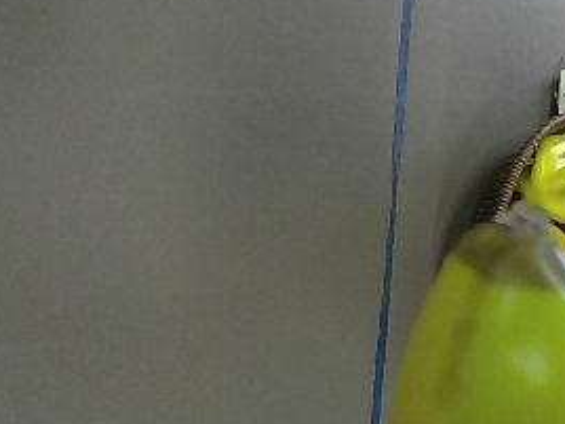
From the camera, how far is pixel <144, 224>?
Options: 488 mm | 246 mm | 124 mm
488 mm
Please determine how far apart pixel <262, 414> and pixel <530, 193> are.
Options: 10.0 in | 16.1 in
10.0 in
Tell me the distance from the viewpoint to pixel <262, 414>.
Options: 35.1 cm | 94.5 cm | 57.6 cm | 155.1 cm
57.6 cm
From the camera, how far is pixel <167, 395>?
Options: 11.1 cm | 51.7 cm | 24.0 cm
51.7 cm
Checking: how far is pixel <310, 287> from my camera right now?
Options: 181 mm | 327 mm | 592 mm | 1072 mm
592 mm
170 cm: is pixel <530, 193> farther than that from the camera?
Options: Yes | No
No
